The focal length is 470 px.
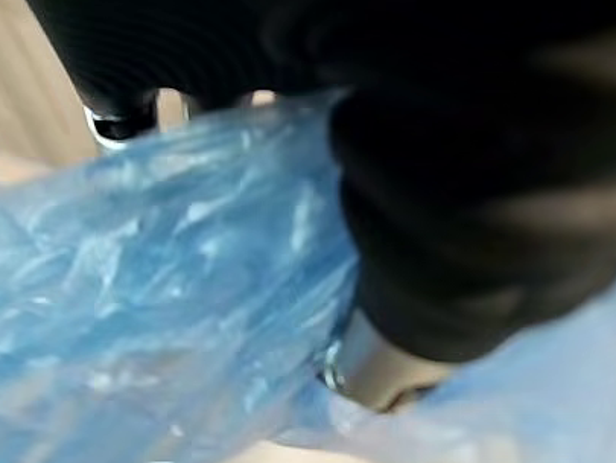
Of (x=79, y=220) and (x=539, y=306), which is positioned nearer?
(x=539, y=306)

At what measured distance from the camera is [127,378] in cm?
10.7

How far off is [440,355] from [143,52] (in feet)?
0.238

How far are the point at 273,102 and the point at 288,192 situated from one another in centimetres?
1.7

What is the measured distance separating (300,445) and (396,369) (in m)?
0.057

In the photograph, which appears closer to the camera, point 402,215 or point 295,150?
point 402,215

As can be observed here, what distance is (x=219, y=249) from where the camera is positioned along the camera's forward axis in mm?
102

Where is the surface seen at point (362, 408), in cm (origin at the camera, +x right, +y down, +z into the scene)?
(1.5, 4.9, 12.6)

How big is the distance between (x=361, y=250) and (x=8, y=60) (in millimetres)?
952

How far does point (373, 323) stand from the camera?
3.58 inches

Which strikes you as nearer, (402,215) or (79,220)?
(402,215)

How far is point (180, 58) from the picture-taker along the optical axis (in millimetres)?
83

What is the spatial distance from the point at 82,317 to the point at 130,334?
1.1cm

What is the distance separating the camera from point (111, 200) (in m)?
0.101

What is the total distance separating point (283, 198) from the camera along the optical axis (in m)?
0.099

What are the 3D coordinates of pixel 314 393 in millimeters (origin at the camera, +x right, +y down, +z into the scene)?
(2, 44, 124)

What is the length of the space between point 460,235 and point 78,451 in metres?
0.108

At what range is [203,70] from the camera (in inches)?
3.37

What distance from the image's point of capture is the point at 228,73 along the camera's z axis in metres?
0.086

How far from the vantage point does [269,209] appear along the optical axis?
100 millimetres

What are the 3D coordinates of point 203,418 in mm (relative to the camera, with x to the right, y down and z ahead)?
(-27, 48, 117)
